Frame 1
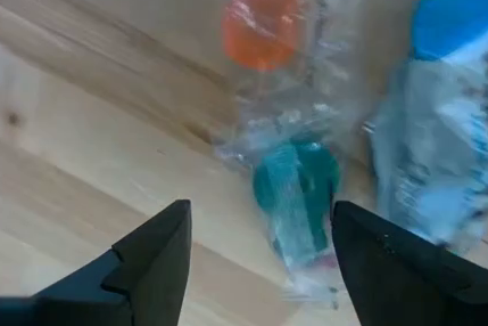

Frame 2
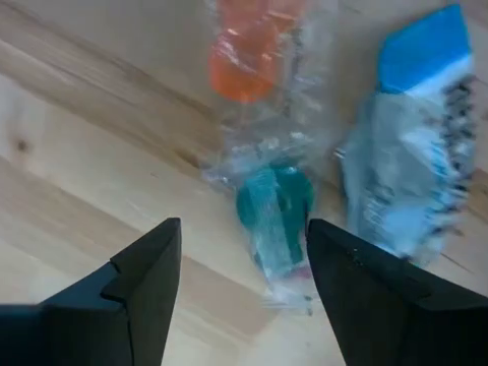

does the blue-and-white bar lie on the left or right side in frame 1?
right
